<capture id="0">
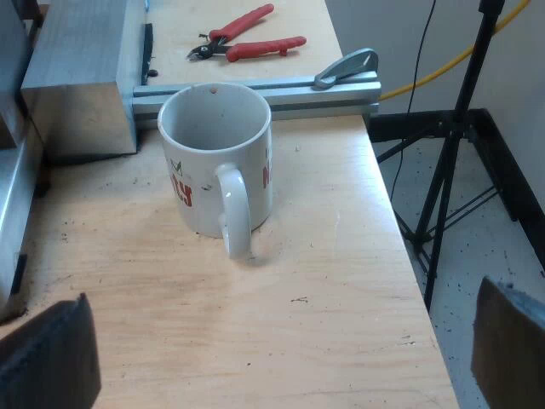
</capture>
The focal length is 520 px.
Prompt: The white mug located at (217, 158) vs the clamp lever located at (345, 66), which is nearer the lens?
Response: white mug

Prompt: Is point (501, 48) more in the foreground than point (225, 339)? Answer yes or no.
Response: no

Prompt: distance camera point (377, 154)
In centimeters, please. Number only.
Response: 155.2

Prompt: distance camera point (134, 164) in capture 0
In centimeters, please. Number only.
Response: 49.1

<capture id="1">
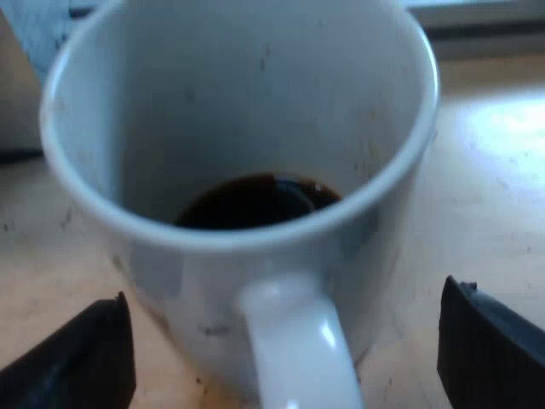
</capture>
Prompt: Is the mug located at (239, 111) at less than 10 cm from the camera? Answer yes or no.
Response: no

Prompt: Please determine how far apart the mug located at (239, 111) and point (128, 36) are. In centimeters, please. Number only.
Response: 4.6

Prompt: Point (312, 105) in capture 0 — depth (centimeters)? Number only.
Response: 52.8

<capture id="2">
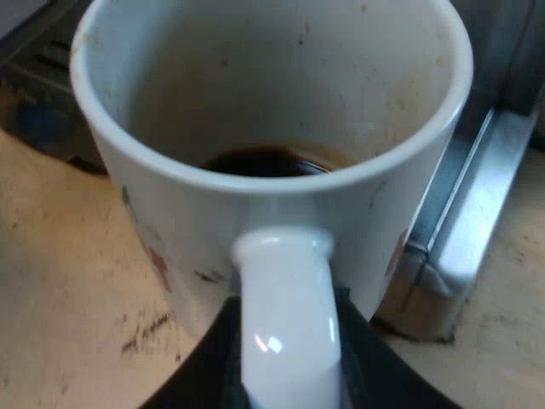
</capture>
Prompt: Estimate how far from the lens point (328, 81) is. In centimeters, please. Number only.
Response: 15.9

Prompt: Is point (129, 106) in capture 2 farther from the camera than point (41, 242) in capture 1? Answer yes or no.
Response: no

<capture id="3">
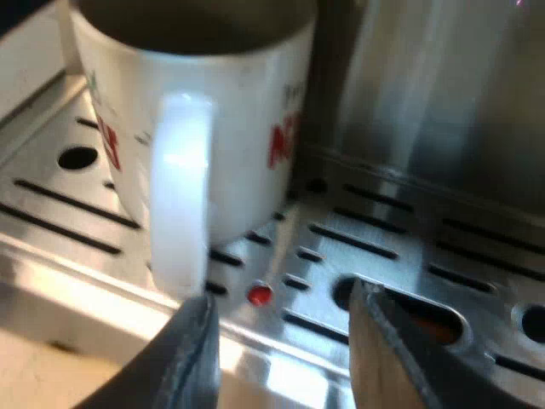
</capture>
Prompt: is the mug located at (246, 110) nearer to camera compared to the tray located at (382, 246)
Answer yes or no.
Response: yes

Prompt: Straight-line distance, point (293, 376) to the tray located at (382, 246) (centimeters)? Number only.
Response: 7.7

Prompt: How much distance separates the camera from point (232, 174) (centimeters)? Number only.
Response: 20.6

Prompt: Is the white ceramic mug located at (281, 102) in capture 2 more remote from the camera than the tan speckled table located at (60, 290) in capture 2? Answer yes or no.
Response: no

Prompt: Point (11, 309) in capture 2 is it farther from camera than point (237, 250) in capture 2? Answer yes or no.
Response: yes

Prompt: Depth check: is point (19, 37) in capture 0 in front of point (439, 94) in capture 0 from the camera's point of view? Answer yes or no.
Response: yes

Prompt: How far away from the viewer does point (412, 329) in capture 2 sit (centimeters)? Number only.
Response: 27.7

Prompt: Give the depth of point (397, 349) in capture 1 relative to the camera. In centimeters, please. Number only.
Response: 17.4

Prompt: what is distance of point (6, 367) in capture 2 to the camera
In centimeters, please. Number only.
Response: 28.9

